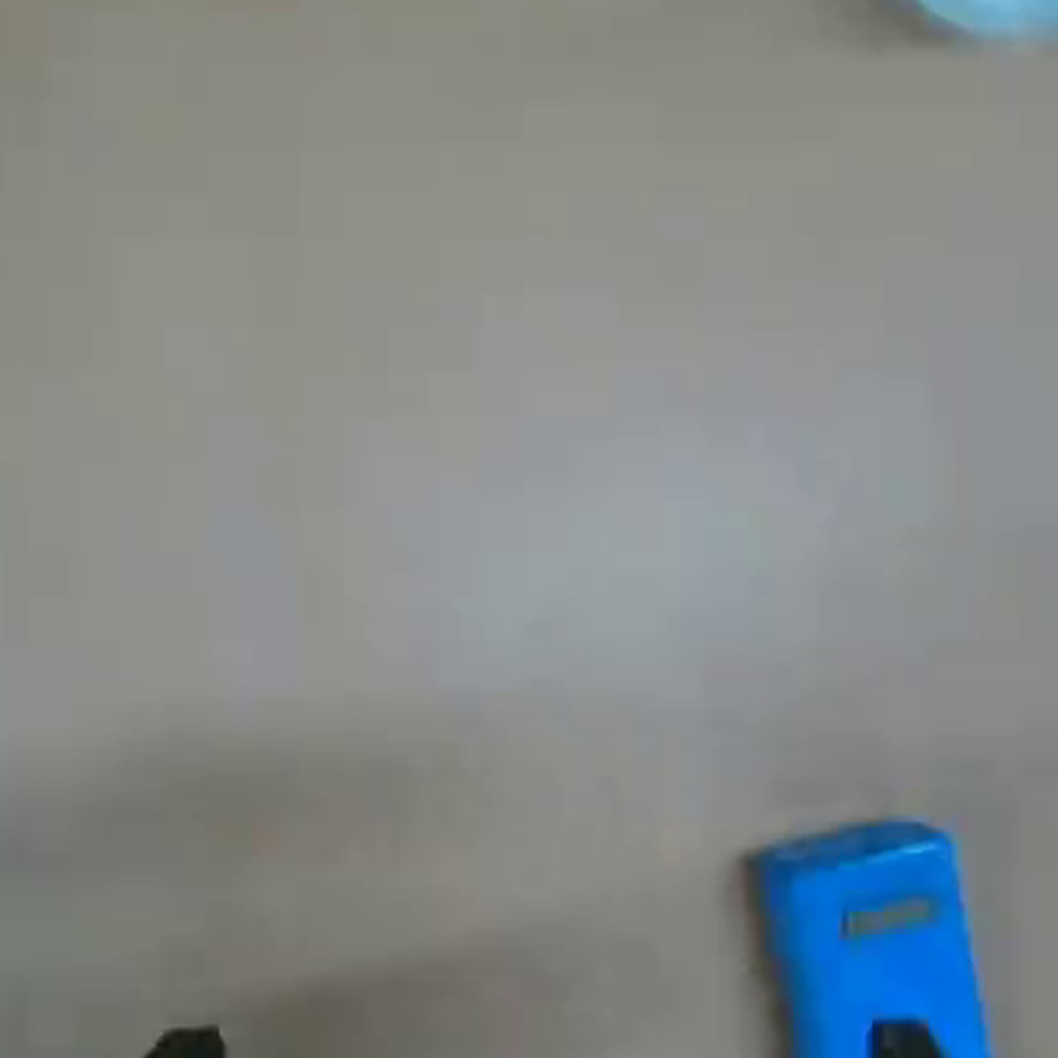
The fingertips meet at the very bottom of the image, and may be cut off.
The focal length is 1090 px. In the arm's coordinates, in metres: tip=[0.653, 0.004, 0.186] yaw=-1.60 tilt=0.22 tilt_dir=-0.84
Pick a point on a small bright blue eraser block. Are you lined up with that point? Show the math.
Small bright blue eraser block: at (859, 901)
Going straight down, the gripper lands at: (498, 846)
Offset right in the image ≈ 0.100 m
Offset up in the image ≈ -0.014 m
Image right, in the arm's axes = (cos(yaw), sin(yaw)) = (cos(-1.60), sin(-1.60)) = (-0.029, -1.000)
Image up, in the arm's axes = (-sin(yaw), cos(yaw)) = (1.000, -0.029)
Move = offset right × image right + offset up × image up = 0.100 × (-0.029, -1.000) + (-0.014) × (1.000, -0.029) = (-0.017, -0.100) m
Goal = tip + move = (0.653, 0.004) + (-0.017, -0.100) = (0.636, -0.096) m
Distance to move = √((-0.017)² + (-0.100)²) = 0.101 m
Lined up (within 0.02 m)? 0.101 ≥ 0.02, so no
